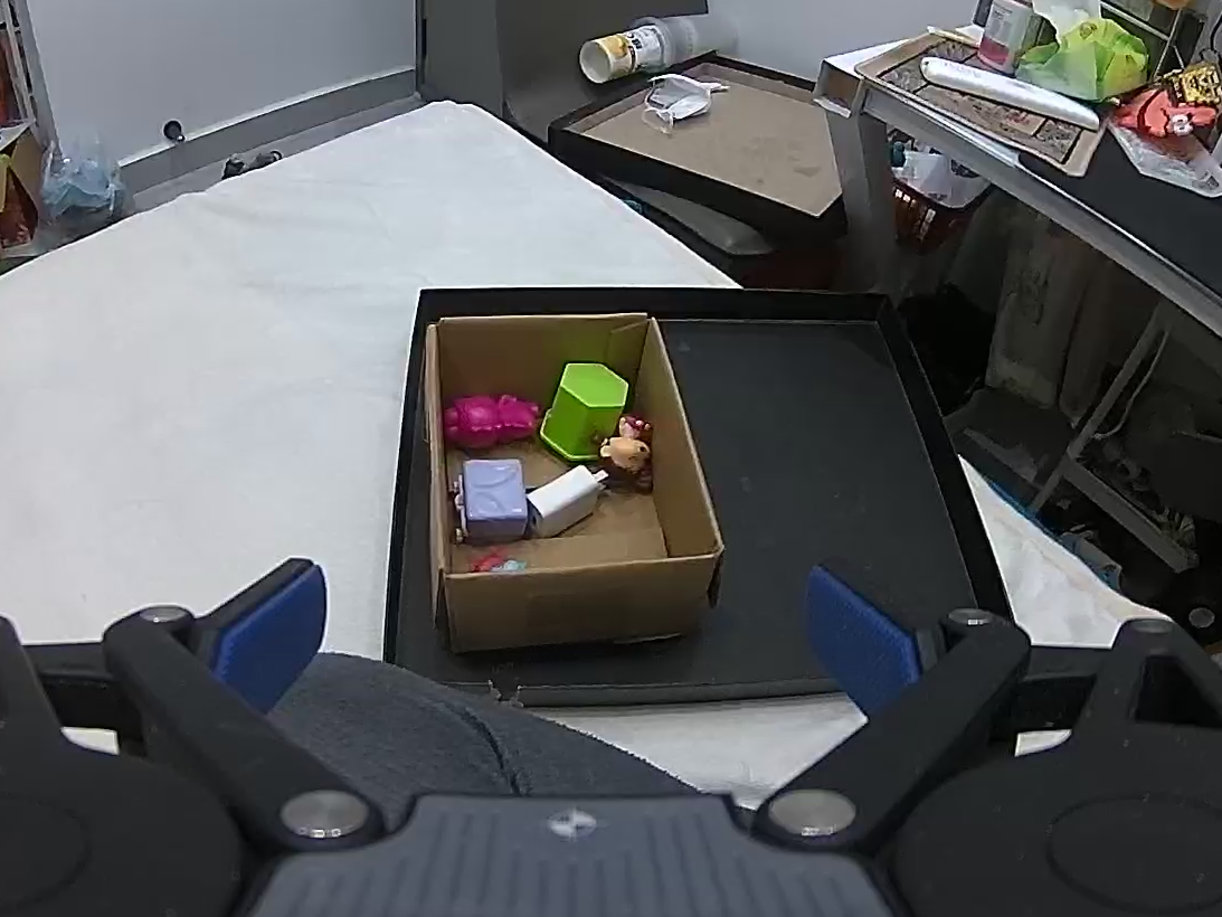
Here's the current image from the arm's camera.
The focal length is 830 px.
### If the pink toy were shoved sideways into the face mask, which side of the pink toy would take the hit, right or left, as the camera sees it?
Right

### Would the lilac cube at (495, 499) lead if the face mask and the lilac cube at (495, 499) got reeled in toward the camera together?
Yes

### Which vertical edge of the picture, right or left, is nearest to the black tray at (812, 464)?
Right

